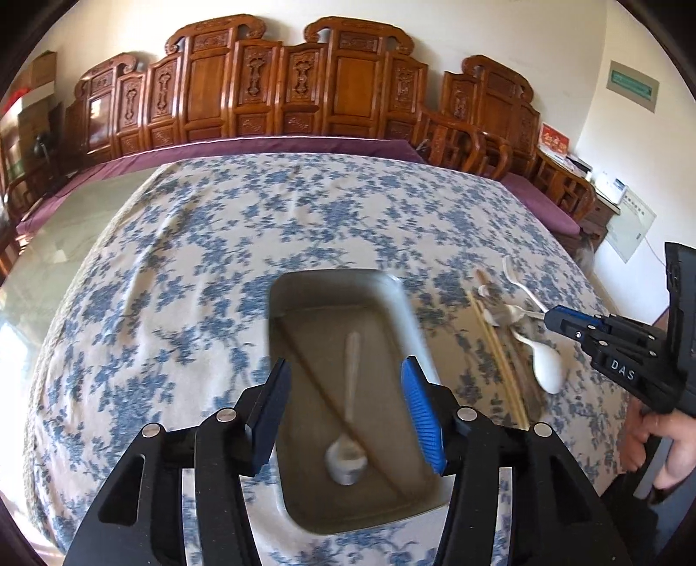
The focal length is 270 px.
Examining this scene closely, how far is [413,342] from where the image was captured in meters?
0.223

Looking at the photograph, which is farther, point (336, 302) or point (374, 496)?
point (336, 302)

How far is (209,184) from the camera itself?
17.46 inches

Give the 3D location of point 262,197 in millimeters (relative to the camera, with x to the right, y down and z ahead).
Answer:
(-146, -170, 423)

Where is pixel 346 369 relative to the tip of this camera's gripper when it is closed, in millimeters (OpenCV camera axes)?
(-1, 32, 109)

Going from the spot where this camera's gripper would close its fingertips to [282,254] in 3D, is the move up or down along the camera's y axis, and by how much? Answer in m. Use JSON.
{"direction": "up", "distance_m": 0.088}

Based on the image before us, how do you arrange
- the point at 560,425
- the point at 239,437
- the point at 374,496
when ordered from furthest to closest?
1. the point at 560,425
2. the point at 374,496
3. the point at 239,437

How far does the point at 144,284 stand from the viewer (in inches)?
10.48

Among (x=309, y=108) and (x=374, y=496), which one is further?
(x=309, y=108)

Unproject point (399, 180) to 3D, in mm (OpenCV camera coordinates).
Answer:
(113, -252, 540)

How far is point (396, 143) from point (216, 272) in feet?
3.720

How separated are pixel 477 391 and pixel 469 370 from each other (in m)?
0.025

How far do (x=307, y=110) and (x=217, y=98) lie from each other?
44.9 centimetres

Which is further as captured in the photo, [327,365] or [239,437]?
[327,365]

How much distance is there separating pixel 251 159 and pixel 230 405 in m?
0.548

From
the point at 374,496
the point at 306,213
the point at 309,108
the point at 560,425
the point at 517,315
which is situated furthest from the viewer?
the point at 309,108

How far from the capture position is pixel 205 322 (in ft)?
0.821

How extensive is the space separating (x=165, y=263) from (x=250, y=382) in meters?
0.212

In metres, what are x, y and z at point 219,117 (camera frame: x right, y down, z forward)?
(-0.602, -0.842, 0.947)

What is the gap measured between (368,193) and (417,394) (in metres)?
0.449

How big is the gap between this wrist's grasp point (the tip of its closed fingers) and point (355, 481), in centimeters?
11.0

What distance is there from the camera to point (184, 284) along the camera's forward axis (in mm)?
279

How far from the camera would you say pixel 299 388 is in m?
0.221

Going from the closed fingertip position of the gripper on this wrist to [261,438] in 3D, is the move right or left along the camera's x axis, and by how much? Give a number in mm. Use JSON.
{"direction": "left", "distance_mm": 26}

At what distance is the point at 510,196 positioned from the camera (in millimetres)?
641

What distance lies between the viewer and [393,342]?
262mm

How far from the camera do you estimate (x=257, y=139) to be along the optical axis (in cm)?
98.3
